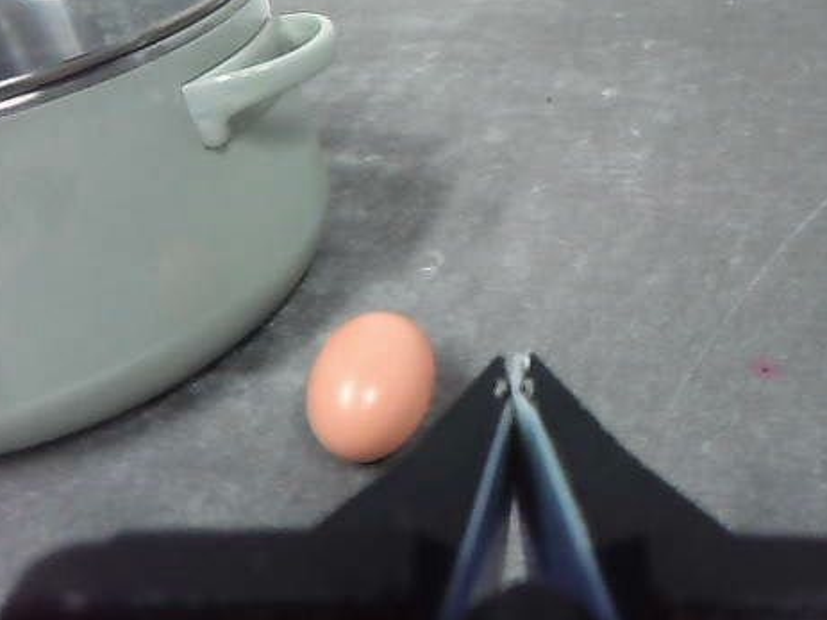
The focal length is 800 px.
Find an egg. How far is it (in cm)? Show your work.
Pixel: (370, 385)
Edge pixels: (371, 313), (371, 461)
Size in pixels = 461 − 313 = 148 px
Physical size ≈ 5.2 cm
Distance = focal length × physical size / size in pixels = 800 × 5.2 / 148 = 28.1 cm
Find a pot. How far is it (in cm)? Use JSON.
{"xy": [100, 224], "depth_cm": 26.5}
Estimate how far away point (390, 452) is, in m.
0.285
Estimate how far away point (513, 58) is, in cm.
59.5
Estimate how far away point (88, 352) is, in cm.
27.5
